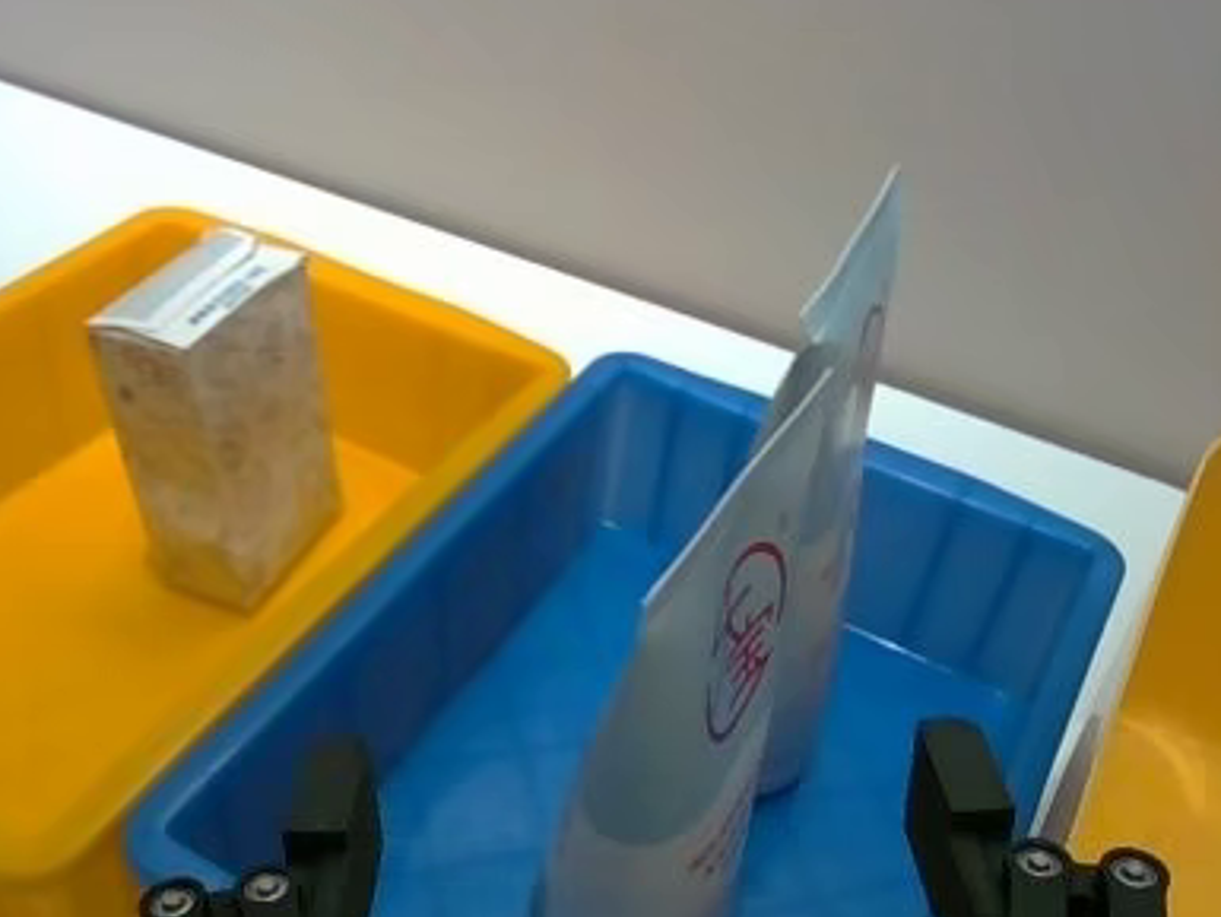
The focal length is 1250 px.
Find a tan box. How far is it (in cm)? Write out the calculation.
Position in the image: (217, 417)
Edges: (190, 249), (245, 607)
Size in pixels = √((245 − 190)² + (607 − 249)²) = 362 px
Actual size ≈ 10.9 cm
Distance = focal length × actual size ÷ size in pixels = 1250 × 10.9 ÷ 362 = 37.6 cm
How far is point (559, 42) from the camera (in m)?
0.51
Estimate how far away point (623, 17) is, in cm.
49.3
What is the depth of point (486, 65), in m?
0.53
